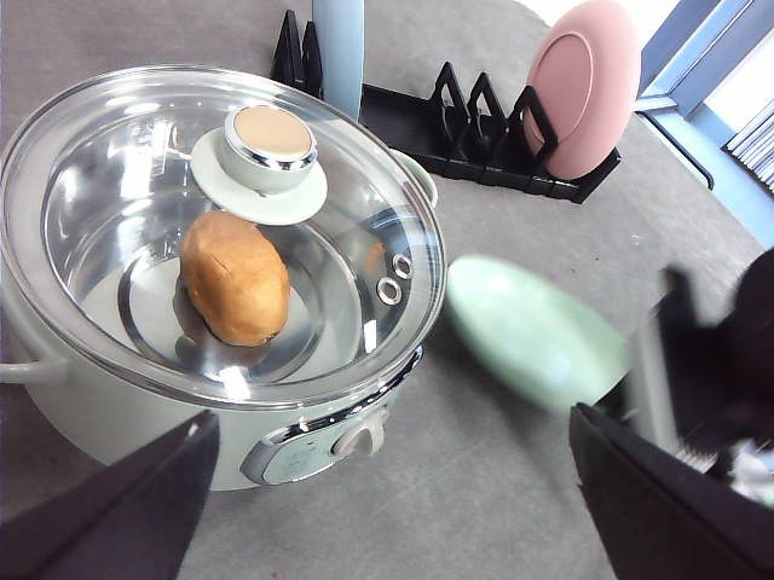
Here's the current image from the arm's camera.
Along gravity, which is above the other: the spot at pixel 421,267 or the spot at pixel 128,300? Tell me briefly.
It's the spot at pixel 421,267.
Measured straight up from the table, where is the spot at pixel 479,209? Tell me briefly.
It's 0.0 in up.
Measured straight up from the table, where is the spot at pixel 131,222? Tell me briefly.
It's 2.5 in up.
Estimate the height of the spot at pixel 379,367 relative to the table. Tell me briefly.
Its height is 5.1 in.
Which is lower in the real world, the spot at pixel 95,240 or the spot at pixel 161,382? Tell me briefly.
It's the spot at pixel 95,240.
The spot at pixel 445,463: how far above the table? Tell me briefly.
It's 0.0 in up.
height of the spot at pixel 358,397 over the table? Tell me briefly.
Its height is 5.1 in.
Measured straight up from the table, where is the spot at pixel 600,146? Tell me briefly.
It's 4.3 in up.
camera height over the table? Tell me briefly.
It's 14.8 in up.
